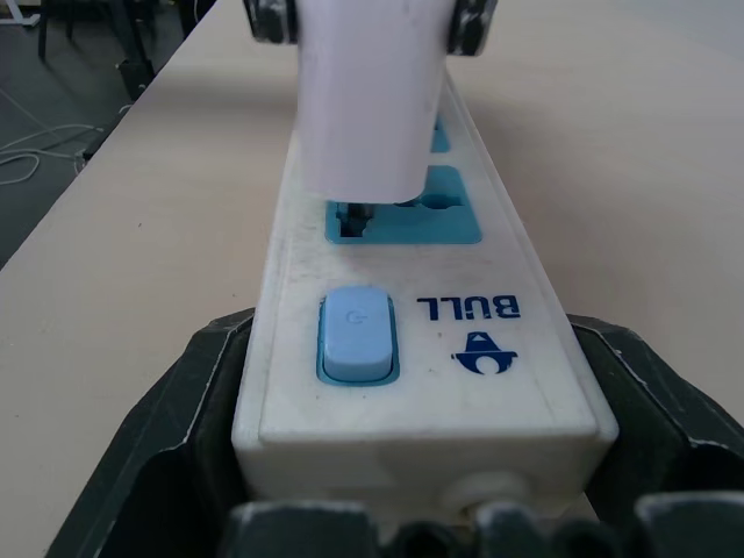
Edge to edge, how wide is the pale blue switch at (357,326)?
about 0.011 m
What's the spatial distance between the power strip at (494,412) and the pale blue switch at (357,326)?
about 0.023 m
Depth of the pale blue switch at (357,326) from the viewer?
about 0.071 m
